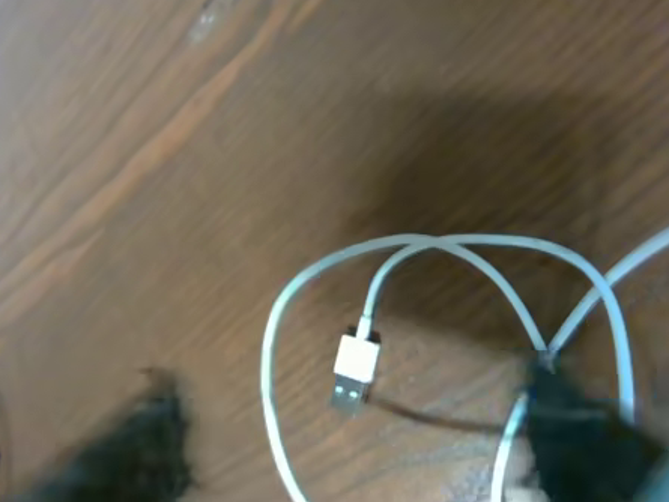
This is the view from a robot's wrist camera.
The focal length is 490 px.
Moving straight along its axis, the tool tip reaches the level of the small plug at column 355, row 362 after 6.9 cm.
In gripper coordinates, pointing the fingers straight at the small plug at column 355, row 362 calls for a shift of 0.5 cm right and 4.4 cm down.
